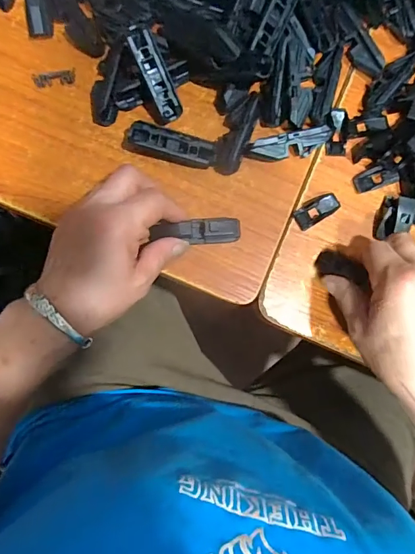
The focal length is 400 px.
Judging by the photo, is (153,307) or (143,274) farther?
(153,307)

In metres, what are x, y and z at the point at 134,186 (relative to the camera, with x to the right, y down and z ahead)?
(-0.056, -0.068, 0.306)

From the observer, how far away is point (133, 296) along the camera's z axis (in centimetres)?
29.3

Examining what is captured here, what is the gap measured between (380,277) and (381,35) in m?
0.26

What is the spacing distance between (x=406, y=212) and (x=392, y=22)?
7.27 inches

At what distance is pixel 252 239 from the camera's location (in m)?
0.36

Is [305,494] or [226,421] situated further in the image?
[226,421]

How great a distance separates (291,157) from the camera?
36.5 cm

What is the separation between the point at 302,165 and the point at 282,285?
0.11 meters

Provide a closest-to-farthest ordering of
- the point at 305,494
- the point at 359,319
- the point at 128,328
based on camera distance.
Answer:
the point at 305,494, the point at 359,319, the point at 128,328

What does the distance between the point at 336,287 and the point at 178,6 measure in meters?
0.27

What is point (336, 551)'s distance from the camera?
0.21 m

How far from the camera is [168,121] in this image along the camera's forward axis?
1.171 ft

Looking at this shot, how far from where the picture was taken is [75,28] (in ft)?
1.17

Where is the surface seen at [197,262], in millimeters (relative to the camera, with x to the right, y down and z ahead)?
(-8, -13, 348)

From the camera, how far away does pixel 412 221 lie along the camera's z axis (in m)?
0.36

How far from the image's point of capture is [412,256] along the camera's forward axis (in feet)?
0.96

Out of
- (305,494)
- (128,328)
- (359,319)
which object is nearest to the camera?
(305,494)

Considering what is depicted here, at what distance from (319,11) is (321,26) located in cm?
1.3

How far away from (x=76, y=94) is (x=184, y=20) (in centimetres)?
11.4

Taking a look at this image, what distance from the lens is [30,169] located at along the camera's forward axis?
0.35 m

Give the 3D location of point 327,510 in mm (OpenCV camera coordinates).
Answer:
(69, 135, 235)
